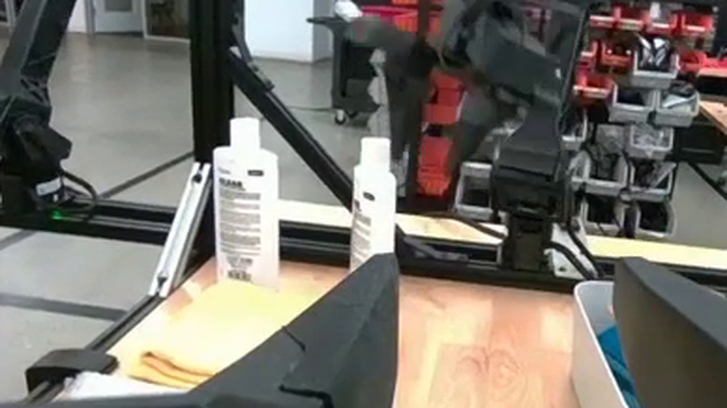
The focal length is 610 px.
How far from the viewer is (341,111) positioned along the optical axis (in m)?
4.538

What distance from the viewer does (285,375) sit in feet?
0.213

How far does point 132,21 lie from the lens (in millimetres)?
5693

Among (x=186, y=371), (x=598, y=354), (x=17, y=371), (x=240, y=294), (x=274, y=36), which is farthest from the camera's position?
(x=274, y=36)

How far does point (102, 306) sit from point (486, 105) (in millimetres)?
2120

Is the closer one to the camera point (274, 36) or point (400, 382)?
point (400, 382)

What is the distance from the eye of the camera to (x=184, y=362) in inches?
19.65

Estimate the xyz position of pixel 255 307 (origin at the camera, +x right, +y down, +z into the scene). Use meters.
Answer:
(-0.093, 0.093, 0.567)

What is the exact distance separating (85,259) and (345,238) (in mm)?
2189

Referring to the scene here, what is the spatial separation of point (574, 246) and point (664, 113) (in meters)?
1.611

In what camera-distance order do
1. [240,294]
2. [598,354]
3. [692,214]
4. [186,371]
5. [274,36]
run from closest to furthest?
1. [598,354]
2. [186,371]
3. [240,294]
4. [692,214]
5. [274,36]

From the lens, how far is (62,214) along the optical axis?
0.800 metres

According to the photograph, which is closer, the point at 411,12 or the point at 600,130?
the point at 600,130

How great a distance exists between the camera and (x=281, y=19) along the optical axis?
5608mm

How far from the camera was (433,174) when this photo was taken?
2913mm

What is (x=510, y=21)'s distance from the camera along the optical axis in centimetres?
44.4

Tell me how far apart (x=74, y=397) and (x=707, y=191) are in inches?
157.35

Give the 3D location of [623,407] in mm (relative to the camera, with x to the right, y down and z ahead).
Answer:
(169, 133, 375)

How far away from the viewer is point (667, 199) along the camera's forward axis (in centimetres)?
221.0

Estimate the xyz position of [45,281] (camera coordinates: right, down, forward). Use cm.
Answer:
(-116.9, 28.7, 247.0)

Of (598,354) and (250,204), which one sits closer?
(598,354)

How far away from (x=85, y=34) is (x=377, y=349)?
6671 mm

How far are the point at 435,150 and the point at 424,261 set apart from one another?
7.371 feet
